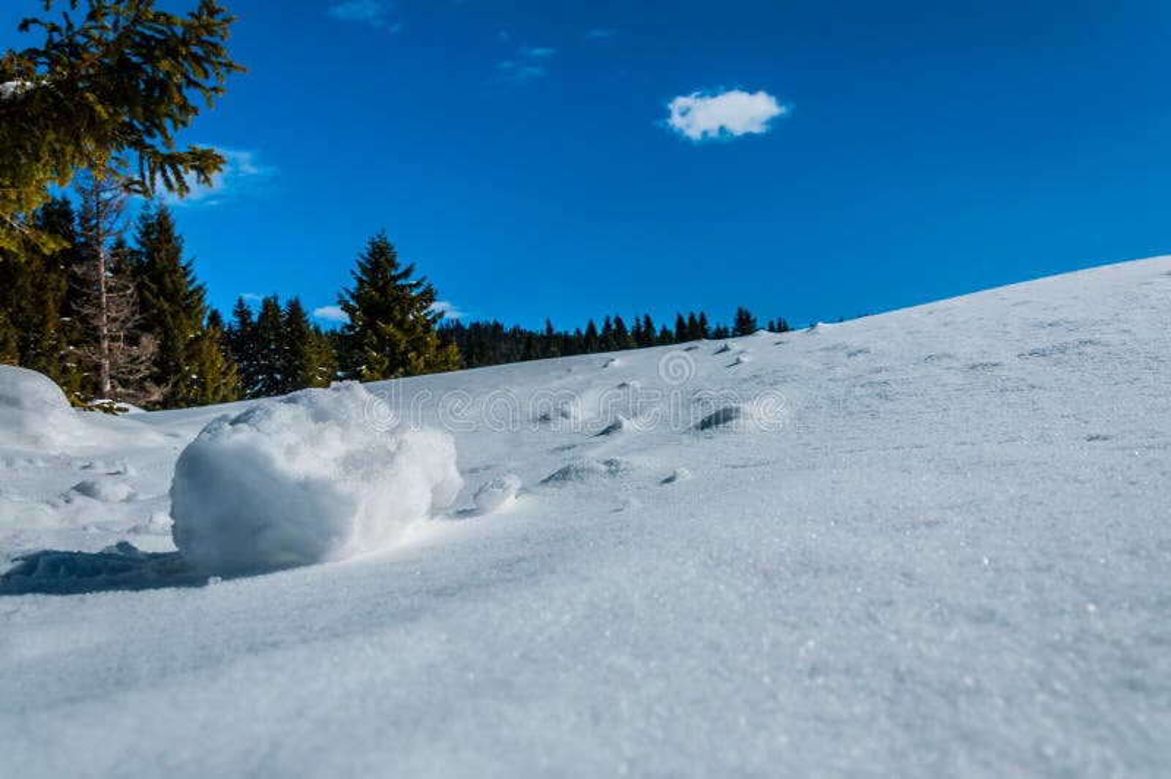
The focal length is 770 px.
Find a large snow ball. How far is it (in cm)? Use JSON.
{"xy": [303, 482], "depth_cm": 112.2}
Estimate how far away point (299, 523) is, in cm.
111.3
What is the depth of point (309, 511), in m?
1.114
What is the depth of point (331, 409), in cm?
120.0
